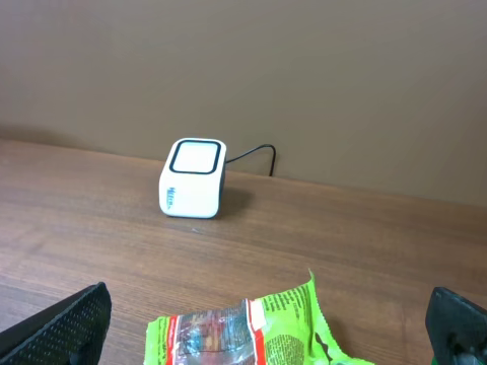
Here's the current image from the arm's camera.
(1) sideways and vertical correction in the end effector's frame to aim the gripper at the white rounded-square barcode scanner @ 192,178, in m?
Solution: Left: 0.115 metres, then down: 0.125 metres
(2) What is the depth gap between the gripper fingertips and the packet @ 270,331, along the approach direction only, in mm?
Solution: 119 millimetres
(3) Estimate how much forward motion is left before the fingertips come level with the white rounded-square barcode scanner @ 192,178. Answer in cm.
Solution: 36.7 centimetres
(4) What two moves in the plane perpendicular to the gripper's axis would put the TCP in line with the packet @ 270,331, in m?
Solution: Right: 0.001 metres, then down: 0.148 metres
